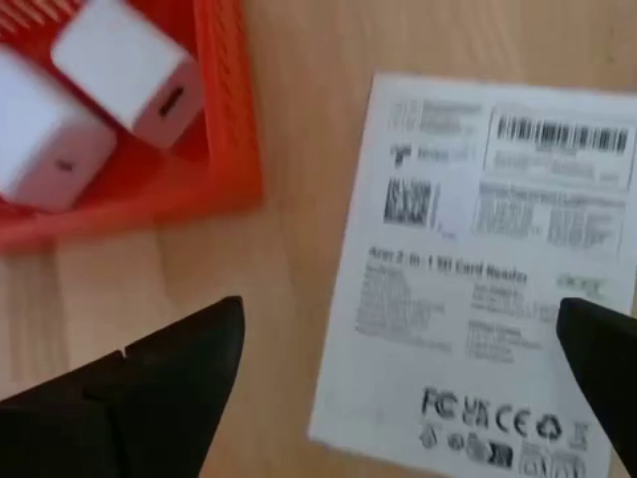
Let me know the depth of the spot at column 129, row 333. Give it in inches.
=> about 6.7 inches
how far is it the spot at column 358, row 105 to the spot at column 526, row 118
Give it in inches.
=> about 2.3 inches
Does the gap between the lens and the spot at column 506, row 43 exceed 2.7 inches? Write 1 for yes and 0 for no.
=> 1
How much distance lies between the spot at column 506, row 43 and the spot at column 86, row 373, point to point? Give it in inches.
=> about 6.1 inches
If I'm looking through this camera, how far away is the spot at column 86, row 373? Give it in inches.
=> about 2.7 inches
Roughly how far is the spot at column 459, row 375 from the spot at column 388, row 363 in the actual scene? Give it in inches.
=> about 0.9 inches
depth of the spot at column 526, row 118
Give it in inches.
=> about 5.4 inches
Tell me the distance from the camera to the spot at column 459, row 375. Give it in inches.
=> about 5.3 inches
